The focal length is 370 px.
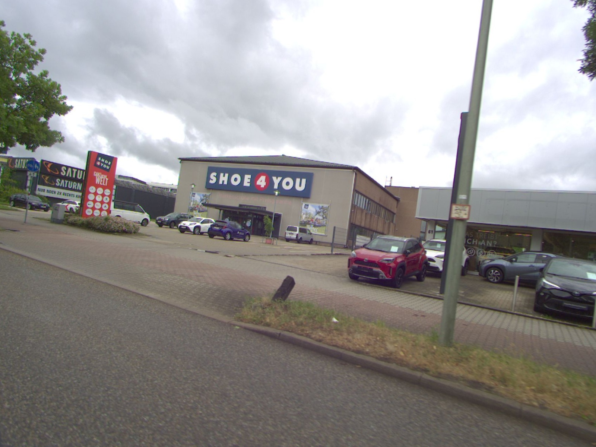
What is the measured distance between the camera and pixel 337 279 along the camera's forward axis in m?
12.0

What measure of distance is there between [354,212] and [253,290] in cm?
4060

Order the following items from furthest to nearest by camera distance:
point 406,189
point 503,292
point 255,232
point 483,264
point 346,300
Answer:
point 406,189
point 255,232
point 483,264
point 503,292
point 346,300

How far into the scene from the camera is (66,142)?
722 inches

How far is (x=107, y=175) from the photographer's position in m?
23.5

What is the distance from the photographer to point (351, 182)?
47039 millimetres

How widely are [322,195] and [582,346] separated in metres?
42.7

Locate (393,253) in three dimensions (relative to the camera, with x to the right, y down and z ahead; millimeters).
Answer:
(3127, 945, 11797)

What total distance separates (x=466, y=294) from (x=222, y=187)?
157 feet

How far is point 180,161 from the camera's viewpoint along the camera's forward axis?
198ft

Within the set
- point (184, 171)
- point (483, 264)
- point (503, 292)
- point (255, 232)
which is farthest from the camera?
point (184, 171)

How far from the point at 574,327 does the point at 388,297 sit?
4.36m

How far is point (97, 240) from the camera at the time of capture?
1629 cm

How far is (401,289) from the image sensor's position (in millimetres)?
11172

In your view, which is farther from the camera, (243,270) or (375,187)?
(375,187)

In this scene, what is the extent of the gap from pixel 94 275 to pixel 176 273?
5.97 feet

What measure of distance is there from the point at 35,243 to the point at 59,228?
7618 millimetres

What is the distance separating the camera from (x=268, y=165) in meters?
53.1

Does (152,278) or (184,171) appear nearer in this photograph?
(152,278)

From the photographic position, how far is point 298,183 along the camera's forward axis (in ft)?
165

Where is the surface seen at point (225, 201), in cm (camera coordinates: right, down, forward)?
(-1075, -312, 5595)

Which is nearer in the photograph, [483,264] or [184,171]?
[483,264]

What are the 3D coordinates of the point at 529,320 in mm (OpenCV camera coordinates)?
(5653, 2289, 8649)
